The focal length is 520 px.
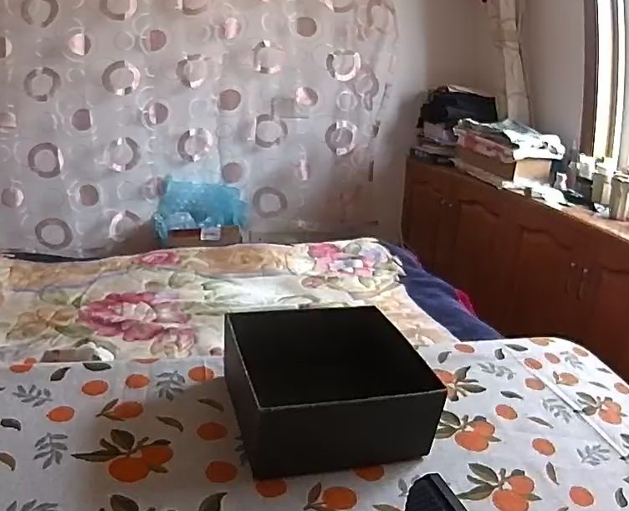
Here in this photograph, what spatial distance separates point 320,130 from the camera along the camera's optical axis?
2.230 metres

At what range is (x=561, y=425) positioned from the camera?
385mm

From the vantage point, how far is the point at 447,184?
2.153 m

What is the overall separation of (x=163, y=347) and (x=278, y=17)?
160.7 cm

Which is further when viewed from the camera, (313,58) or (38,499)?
(313,58)

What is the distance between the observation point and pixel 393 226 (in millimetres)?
2501

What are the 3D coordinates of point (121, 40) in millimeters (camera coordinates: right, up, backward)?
(-720, 895, -1850)

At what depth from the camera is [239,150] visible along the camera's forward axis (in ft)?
7.147

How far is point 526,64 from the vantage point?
2096 millimetres

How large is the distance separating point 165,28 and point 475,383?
1.938m

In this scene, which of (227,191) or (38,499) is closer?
(38,499)

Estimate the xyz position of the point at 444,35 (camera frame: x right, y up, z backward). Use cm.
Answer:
(67.4, 107.7, -231.3)

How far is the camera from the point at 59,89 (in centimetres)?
181.2

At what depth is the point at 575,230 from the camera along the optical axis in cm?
150.5

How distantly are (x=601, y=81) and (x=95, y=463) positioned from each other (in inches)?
85.70

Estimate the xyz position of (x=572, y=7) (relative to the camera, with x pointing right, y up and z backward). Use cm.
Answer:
(113.3, 106.5, -179.8)

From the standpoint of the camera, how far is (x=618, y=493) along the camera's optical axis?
0.309m

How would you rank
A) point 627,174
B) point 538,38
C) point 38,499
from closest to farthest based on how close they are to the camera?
point 38,499, point 627,174, point 538,38

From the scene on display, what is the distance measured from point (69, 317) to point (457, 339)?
35.75 inches

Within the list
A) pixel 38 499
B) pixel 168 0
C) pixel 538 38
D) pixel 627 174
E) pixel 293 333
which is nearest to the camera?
pixel 38 499

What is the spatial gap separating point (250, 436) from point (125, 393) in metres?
0.127

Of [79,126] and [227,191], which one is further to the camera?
[227,191]

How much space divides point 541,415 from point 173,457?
0.303 m
